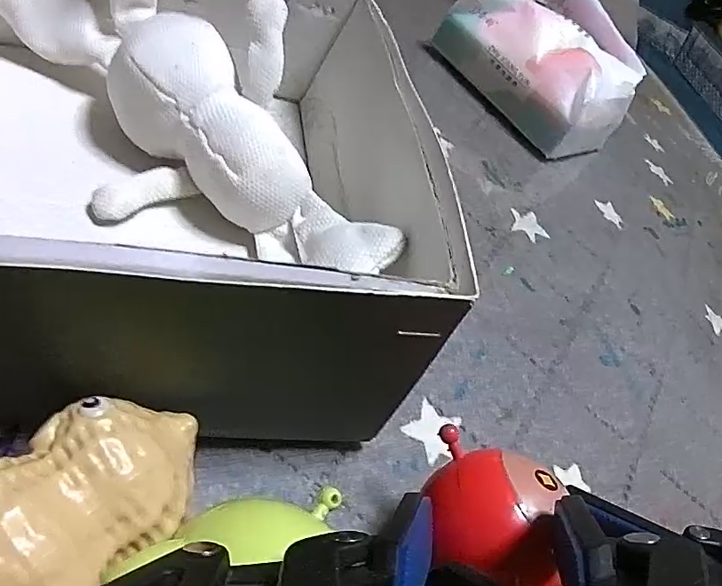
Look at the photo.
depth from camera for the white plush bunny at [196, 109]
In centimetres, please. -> The camera is 22.4 cm from the white plush bunny at [196, 109].
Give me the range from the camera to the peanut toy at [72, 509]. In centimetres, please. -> Maybe 12.6 cm.
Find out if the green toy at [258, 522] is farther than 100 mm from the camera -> yes
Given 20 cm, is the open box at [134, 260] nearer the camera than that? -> yes
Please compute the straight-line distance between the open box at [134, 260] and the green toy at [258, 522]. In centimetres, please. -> Looks like 6.1 cm.
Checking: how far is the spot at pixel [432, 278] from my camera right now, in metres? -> Looks like 0.180 m.
